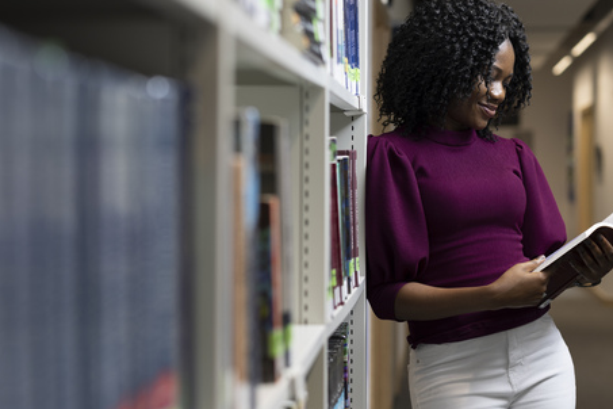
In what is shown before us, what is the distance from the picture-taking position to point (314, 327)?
114 cm

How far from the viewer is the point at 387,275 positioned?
166 centimetres

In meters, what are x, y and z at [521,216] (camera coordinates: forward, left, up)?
(1.75, -0.45, -0.02)

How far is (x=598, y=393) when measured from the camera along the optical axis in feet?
16.5

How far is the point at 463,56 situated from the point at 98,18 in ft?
3.80

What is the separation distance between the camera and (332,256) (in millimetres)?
1325

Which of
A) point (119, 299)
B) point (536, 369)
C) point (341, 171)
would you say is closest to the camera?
point (119, 299)

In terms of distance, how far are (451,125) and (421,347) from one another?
46 cm

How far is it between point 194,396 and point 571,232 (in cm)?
1211

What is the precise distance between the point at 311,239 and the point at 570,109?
39.3 feet

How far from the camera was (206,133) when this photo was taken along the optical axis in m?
0.62

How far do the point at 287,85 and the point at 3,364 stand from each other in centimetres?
77

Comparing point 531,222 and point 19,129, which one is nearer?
point 19,129

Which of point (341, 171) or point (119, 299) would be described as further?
point (341, 171)

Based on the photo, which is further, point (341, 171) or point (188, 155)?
point (341, 171)

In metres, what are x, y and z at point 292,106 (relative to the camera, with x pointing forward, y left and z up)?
(1.15, 0.02, 0.14)

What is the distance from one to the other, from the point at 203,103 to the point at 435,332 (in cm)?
113

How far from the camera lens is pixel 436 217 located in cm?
165

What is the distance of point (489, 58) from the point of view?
5.54ft

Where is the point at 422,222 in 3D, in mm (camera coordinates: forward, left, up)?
(1625, -226, -35)

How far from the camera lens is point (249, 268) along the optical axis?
2.48 ft

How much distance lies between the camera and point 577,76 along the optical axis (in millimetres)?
11301

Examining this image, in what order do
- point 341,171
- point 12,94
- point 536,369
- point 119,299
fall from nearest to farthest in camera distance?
point 12,94 → point 119,299 → point 341,171 → point 536,369
